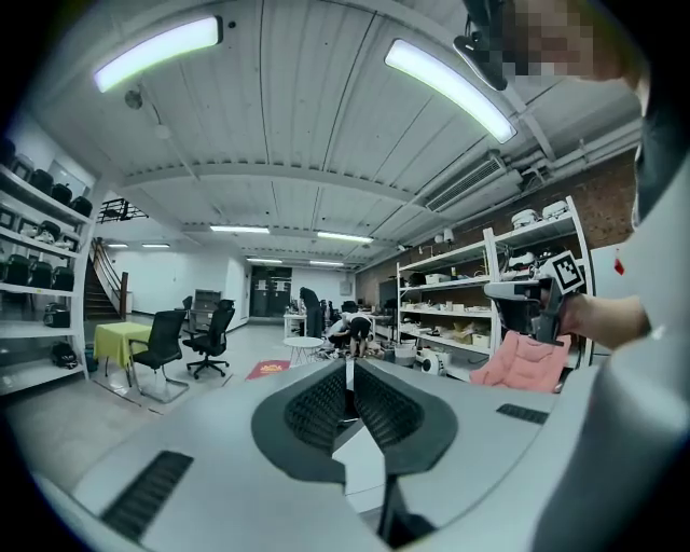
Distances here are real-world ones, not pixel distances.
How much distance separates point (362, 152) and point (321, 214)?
1.701m

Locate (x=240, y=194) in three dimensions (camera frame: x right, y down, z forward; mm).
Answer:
(-1909, -1508, 2392)

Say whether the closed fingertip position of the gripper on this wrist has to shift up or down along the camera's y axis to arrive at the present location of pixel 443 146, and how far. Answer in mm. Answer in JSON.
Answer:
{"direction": "up", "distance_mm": 1634}

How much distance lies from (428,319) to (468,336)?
1.417 m

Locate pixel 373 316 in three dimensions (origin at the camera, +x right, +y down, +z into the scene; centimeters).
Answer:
(71.7, 106.5, 454.9)

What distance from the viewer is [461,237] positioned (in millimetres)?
2580

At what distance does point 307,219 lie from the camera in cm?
344.7

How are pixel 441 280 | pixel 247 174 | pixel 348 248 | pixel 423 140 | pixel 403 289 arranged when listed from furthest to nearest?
pixel 348 248 → pixel 403 289 → pixel 441 280 → pixel 247 174 → pixel 423 140

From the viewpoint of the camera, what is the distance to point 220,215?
9.728 ft

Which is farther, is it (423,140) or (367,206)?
(367,206)

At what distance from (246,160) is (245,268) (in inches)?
187.73

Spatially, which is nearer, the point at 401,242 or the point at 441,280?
the point at 441,280

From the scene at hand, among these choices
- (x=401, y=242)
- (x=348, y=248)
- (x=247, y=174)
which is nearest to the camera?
(x=247, y=174)

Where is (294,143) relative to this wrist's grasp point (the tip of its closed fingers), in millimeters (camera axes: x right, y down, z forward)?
(-646, -1669, 1446)

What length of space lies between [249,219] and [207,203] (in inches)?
39.33

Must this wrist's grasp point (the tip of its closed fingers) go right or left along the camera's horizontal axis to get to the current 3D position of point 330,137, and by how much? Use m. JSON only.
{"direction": "left", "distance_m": 0.212}

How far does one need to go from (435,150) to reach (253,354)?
4.624 m

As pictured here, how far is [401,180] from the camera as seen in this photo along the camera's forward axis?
7.134 ft

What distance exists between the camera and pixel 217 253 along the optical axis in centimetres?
419.5

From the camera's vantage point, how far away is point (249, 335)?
4.392 meters

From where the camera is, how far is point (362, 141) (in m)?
1.561

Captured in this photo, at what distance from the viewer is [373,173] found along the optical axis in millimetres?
2074

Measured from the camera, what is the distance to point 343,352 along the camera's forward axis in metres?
3.387

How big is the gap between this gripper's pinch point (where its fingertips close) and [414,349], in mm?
2850

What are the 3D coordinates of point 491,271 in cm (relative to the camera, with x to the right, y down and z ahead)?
(165.1, -9.4, 153.0)

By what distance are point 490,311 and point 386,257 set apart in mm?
3839

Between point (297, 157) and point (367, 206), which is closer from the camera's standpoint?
point (297, 157)
